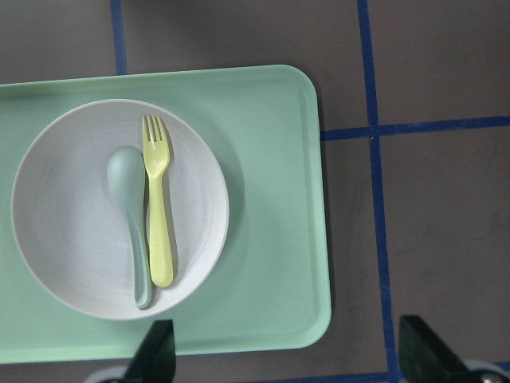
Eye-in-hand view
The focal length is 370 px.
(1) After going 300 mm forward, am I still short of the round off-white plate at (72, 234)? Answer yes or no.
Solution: no
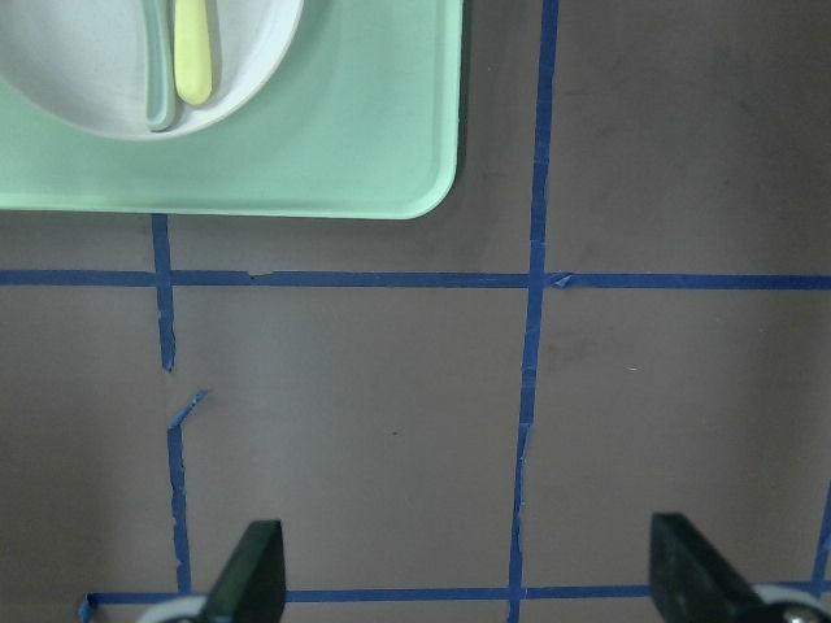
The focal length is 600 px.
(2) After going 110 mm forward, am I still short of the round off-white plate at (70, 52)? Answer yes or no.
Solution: yes
